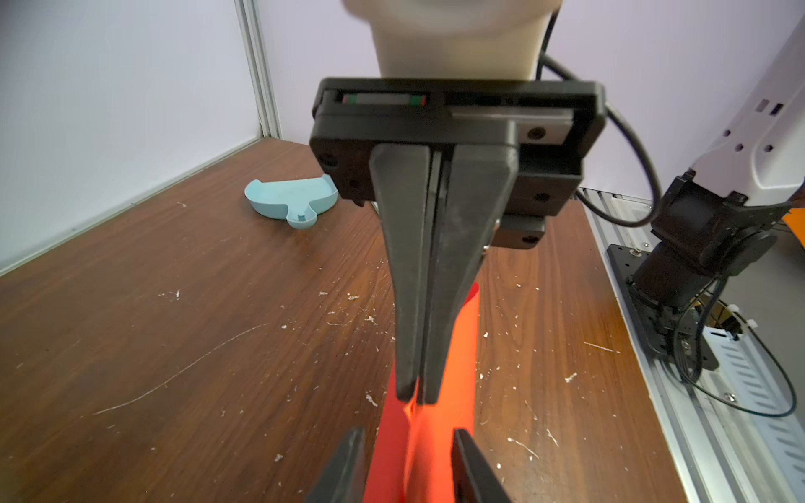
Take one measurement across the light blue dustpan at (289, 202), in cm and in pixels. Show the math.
True span ≈ 12.1 cm
Edge pixels: (252, 206), (336, 199)
Span in pixels = √((336 − 252)² + (206 − 199)²) = 84 px
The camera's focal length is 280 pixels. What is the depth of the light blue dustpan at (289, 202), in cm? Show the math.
Distance from the camera = focal length × true span ÷ span in pixels = 280 × 12.1 ÷ 84 = 40.3 cm
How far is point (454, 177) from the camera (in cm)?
9.1
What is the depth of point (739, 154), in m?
0.261
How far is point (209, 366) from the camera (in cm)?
25.9
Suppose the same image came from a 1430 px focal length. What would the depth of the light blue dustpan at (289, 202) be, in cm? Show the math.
Distance from the camera = focal length × true span ÷ span in pixels = 1430 × 12.1 ÷ 84 = 206.0 cm
